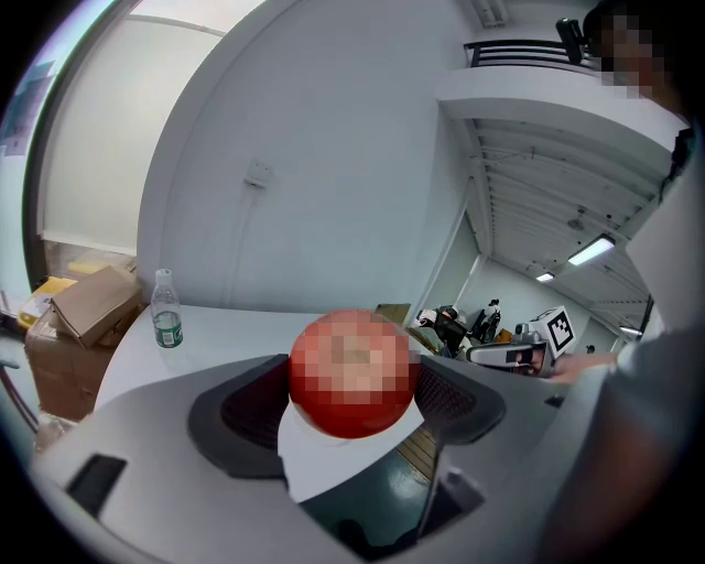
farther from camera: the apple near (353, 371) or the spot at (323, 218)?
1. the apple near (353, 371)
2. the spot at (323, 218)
2

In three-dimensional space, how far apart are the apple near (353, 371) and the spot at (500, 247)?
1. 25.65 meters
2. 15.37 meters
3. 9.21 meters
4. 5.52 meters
4

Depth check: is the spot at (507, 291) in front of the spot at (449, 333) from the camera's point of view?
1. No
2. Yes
1

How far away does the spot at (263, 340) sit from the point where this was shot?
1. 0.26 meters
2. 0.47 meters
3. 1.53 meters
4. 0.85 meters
2

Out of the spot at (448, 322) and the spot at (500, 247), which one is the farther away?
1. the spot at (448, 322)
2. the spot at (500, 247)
2

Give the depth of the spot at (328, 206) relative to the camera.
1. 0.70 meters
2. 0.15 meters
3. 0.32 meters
1

